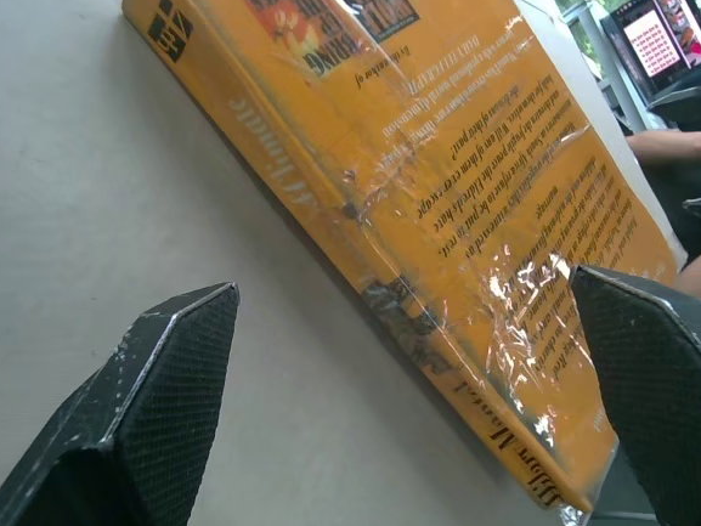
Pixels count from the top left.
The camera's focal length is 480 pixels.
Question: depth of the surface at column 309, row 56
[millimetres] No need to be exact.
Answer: 142 mm.

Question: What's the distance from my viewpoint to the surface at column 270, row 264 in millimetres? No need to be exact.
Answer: 134 mm.

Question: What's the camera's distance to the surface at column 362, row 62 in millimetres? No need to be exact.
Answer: 155 mm.

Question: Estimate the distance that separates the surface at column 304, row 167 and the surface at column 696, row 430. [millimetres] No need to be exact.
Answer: 104 mm.

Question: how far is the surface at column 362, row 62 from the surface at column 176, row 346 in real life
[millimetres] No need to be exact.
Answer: 118 mm.

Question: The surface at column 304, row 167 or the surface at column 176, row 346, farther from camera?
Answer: The surface at column 304, row 167.

